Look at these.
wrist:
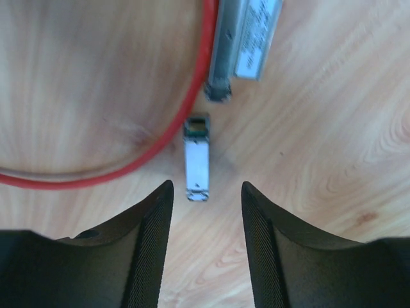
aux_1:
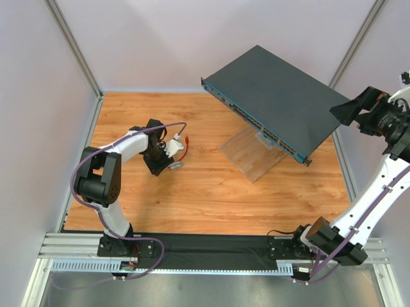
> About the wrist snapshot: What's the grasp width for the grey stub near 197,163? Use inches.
0.5 inches
